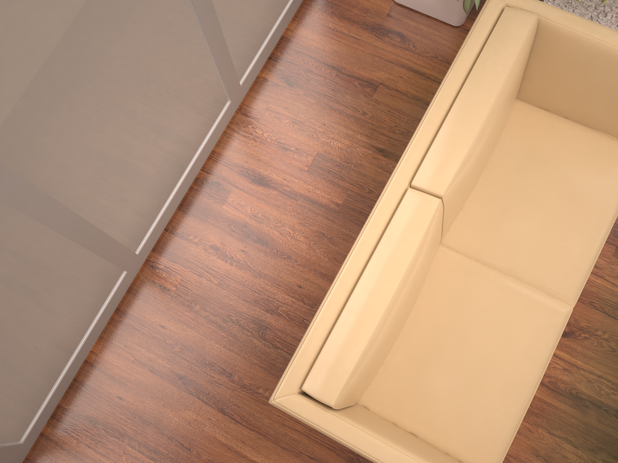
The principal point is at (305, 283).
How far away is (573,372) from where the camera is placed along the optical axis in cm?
247

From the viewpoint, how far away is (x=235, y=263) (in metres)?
2.70

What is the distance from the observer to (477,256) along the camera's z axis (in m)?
2.21

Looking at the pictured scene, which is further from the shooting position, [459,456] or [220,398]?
[220,398]

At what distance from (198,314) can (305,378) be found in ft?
3.41

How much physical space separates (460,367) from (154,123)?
1.59 meters

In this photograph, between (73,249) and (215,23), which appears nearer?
(73,249)

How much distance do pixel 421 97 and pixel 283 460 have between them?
1.97 metres

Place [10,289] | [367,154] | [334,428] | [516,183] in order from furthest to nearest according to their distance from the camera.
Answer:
1. [367,154]
2. [516,183]
3. [10,289]
4. [334,428]

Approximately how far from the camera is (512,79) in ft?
6.31

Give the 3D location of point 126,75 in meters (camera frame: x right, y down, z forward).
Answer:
(-0.64, -0.75, 1.91)

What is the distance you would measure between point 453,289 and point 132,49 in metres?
1.51

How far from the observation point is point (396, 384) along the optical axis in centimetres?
212

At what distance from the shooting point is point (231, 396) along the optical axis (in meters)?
2.56

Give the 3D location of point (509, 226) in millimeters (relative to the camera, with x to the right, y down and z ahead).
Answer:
(846, -233, 2209)

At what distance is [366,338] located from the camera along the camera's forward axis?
1741 millimetres

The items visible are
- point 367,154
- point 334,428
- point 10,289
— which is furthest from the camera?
point 367,154

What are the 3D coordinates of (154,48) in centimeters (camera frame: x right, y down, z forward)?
(-56, -87, 198)

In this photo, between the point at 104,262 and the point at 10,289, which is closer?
the point at 10,289

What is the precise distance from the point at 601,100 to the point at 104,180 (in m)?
2.01

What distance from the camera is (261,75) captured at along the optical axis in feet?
9.53

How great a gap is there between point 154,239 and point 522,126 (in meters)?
1.81

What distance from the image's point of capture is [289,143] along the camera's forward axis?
9.22ft
